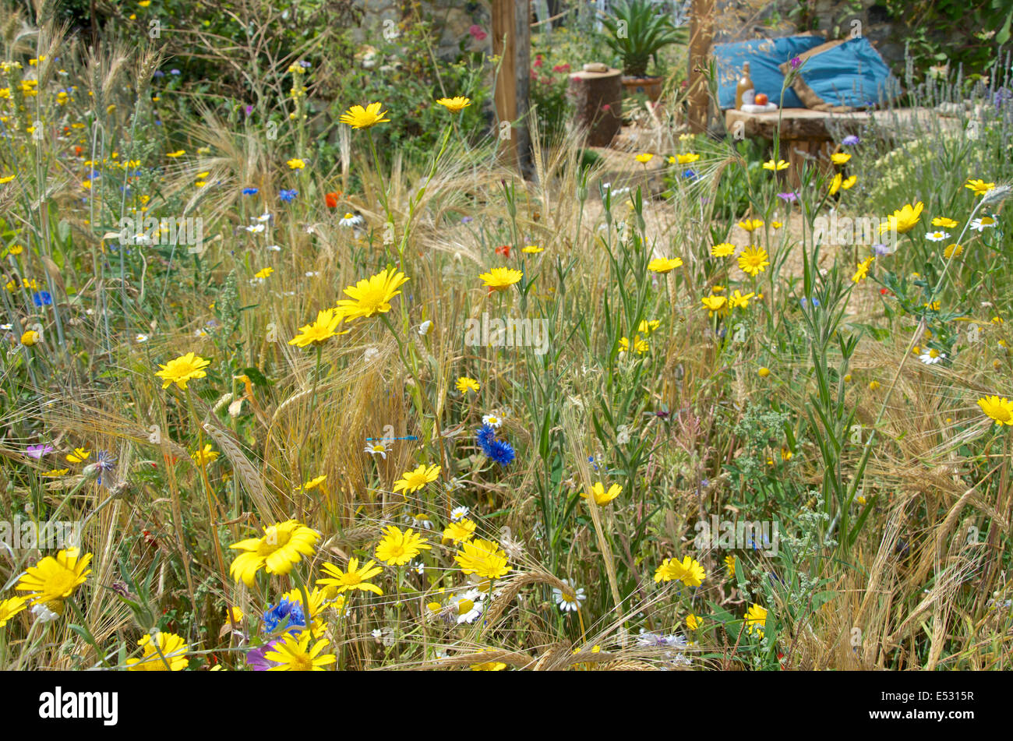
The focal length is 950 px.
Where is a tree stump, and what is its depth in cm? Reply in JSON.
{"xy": [598, 104], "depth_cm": 419.9}
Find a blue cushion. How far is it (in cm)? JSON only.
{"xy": [760, 67], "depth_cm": 368.0}
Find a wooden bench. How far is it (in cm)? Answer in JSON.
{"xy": [824, 128], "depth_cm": 322.0}
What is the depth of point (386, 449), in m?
1.456
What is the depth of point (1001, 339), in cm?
158.6
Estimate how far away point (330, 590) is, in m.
1.314
